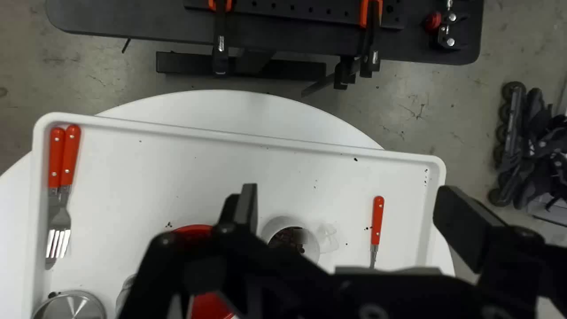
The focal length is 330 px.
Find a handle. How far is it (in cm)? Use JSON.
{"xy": [73, 130], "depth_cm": 47.8}
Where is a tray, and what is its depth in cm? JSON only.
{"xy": [160, 172], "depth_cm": 51.2}
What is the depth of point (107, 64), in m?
1.187
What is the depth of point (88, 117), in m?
0.483
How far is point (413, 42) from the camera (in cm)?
49.2
